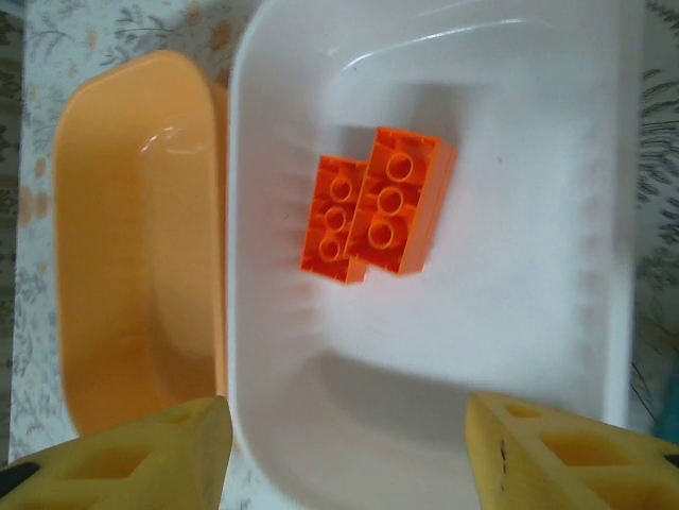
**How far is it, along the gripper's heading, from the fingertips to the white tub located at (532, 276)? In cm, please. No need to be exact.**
approximately 10 cm

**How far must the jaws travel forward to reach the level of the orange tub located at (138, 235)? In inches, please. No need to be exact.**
approximately 9 in

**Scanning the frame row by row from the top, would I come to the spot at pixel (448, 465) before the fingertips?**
no

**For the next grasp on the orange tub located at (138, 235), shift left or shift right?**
left

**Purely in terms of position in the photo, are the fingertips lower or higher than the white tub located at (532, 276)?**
lower

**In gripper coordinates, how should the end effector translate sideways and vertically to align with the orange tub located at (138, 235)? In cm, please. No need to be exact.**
left by 16 cm, down by 6 cm

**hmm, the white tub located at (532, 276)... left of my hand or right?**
right

